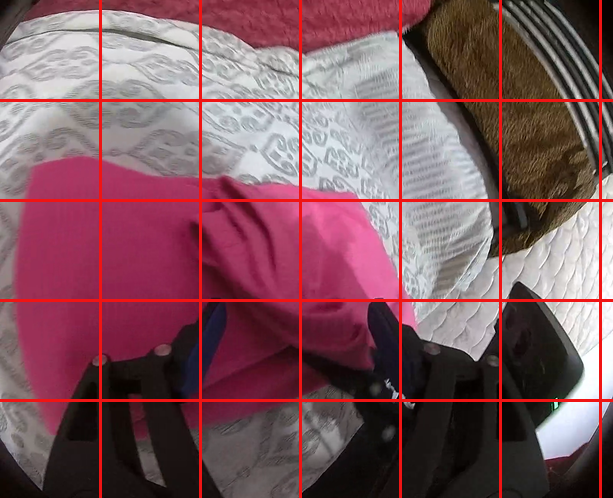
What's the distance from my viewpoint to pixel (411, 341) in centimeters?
7.9
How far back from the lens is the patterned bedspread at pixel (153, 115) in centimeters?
14.7
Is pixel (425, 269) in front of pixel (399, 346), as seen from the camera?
no
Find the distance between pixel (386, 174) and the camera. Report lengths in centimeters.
43.2
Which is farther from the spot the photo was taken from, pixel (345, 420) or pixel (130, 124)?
pixel (345, 420)
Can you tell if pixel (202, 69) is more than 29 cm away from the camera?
no
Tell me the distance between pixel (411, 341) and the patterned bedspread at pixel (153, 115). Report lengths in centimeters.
23.3
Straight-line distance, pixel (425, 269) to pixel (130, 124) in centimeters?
55.6
